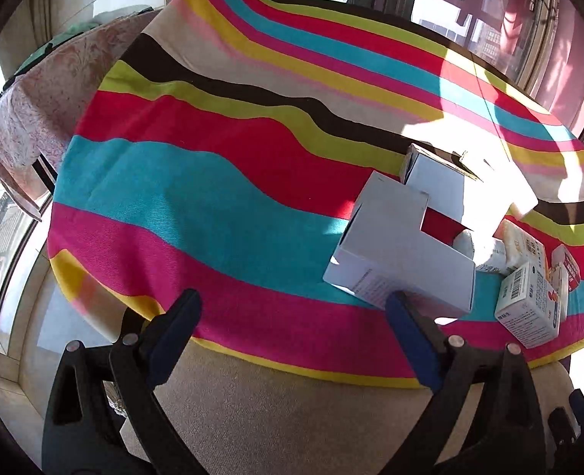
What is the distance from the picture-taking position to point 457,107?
0.990 ft

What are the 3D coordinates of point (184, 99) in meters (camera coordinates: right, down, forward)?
(-0.096, -0.121, 0.167)

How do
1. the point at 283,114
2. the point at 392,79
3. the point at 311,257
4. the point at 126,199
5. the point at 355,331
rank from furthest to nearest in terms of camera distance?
the point at 392,79 > the point at 283,114 > the point at 311,257 > the point at 355,331 > the point at 126,199

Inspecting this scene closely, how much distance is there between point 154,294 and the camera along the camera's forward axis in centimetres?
11.8

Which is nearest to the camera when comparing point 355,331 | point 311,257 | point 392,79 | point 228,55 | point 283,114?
point 355,331

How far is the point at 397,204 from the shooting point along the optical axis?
13.3 centimetres

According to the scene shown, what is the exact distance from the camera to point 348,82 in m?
0.29

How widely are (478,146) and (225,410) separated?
44.5cm

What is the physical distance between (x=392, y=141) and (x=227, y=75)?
0.21 m

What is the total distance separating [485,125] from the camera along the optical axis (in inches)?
11.53

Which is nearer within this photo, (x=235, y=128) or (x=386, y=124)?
(x=235, y=128)

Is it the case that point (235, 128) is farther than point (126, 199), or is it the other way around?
point (235, 128)

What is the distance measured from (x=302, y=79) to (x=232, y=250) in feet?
0.86

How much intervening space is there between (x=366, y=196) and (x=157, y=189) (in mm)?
120

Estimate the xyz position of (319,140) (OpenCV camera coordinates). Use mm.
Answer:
(26, -93, 212)

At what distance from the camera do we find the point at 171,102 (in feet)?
0.52

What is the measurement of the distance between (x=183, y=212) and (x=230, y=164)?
0.146 feet

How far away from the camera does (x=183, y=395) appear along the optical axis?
10.1 cm

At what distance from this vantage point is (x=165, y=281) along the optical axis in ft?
0.37

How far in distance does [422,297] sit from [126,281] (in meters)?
0.16

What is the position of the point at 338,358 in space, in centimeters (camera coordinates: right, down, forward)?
(2.6, 6.7, 11.7)

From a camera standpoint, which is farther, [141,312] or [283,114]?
[283,114]

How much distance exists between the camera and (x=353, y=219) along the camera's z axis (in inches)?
4.75
